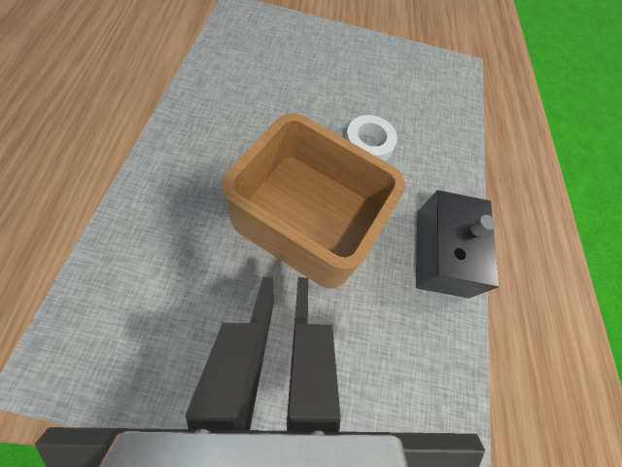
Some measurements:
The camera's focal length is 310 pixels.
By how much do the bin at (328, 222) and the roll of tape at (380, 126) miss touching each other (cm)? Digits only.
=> 3.2
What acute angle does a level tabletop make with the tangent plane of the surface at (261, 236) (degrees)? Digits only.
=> 90
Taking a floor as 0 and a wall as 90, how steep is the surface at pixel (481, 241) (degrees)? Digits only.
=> 1
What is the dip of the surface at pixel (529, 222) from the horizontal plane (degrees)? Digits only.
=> 0
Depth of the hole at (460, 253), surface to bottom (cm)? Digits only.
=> 0.7
